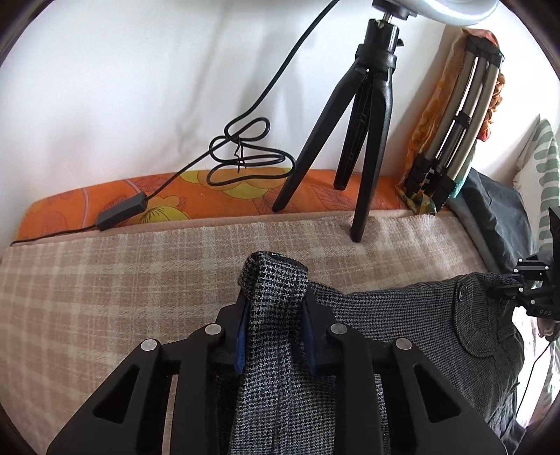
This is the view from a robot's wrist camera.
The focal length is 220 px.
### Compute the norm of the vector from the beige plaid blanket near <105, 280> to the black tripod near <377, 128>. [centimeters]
About 26.2 centimeters

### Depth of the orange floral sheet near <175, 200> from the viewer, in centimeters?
About 21.6 centimeters

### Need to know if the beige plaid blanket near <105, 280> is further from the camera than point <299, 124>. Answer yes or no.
No

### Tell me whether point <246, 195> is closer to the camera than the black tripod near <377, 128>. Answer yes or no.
No

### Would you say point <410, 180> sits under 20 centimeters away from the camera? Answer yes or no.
No

